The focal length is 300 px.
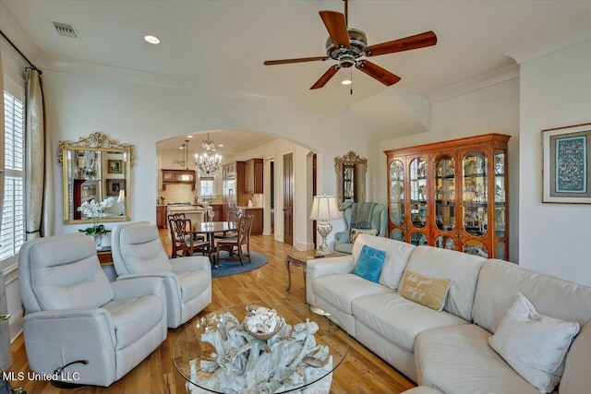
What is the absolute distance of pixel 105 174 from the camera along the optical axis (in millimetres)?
4004

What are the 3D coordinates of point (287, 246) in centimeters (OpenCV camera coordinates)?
(-20, 125, 761)

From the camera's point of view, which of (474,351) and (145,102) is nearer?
(474,351)

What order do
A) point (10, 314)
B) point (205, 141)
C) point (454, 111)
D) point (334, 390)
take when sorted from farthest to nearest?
point (205, 141)
point (454, 111)
point (10, 314)
point (334, 390)

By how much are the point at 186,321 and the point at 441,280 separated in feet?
8.25

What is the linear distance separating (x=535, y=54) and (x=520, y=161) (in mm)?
1153

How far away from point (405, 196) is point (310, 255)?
6.99 feet

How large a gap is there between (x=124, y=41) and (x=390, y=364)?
13.1 ft

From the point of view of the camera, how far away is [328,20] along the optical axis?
1.97m

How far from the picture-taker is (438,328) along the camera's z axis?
84.0 inches

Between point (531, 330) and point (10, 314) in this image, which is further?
point (10, 314)

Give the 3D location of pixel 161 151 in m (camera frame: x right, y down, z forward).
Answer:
(-5.03, -1.70, 11.37)

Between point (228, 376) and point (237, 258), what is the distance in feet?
15.3

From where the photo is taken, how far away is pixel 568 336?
152 cm

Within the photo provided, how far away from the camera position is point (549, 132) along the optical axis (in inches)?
127

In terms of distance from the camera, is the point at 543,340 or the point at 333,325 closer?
the point at 543,340

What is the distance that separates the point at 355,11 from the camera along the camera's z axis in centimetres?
264

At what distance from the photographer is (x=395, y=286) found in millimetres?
2947

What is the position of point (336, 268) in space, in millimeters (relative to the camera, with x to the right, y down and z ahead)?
(470, 812, 3467)

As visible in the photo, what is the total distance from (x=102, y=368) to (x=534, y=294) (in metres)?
2.89

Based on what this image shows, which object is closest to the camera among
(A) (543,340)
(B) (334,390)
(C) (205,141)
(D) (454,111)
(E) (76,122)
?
(A) (543,340)

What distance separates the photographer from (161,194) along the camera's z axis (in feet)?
38.2

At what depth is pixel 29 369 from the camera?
7.88 ft
